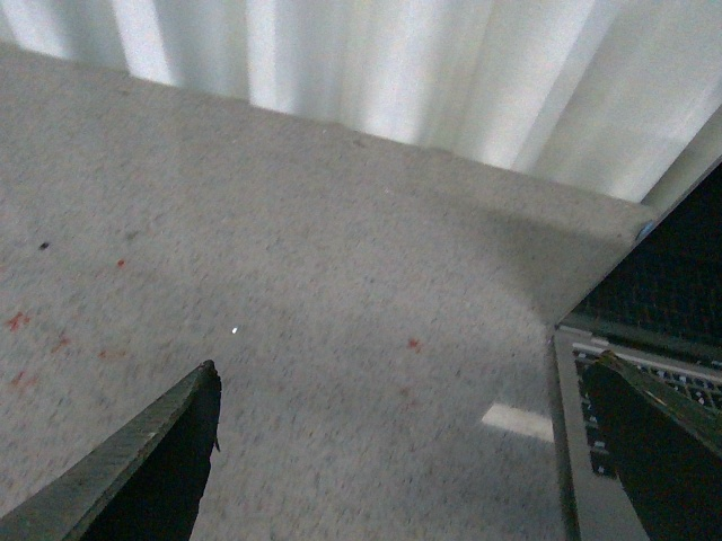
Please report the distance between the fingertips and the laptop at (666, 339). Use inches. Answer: 13.5 in
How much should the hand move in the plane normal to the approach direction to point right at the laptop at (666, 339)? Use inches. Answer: 9.2 in right, 5.9 in down
